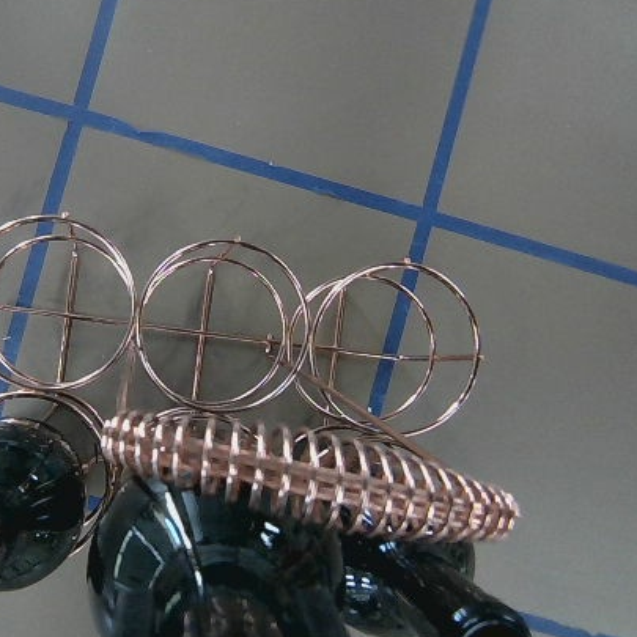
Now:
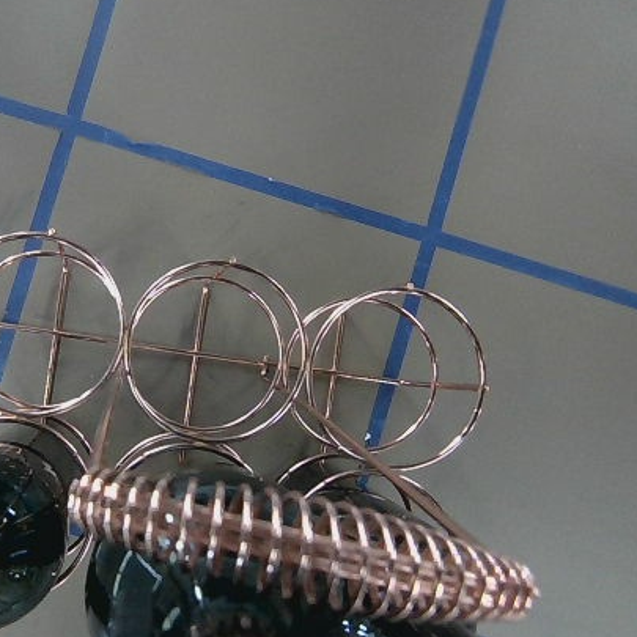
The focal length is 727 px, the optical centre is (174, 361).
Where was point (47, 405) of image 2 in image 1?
[61, 382]
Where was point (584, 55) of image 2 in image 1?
[571, 39]
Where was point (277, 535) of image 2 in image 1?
[288, 462]
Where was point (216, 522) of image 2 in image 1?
[234, 453]
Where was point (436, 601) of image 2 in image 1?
[428, 522]
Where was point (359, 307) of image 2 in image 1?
[359, 283]
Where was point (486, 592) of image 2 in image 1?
[473, 515]
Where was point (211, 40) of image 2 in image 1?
[211, 30]
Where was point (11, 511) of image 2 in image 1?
[34, 477]
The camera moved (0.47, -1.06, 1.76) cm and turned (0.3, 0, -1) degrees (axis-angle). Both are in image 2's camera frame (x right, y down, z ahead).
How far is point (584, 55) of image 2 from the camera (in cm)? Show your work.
In image 1: (571, 39)
Lens distortion: small
Corrected for the turn = (571, 39) rotated by (-0.3, 0, 1) degrees = (576, 50)
Disparity in x = 576 - 584 = -8 px, too small to triangulate
Depth by eye ≈ 46.4 cm
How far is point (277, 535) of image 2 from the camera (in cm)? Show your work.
In image 1: (288, 462)
Lens distortion: small
Corrected for the turn = (288, 462) rotated by (-0.3, 0, 1) degrees = (286, 468)
Disparity in y = 468 - 535 = -67 px
Pixels from centre = 468 - 361 = 107 px
Depth = (focal length · move down - pixels from centre · move ahead) / disparity = (727 · (-1.06) - 107 · 1.76) / (-67) = (-770.62 - 188.32) / (-67) = -958.94 / (-67) = 14.3 cm
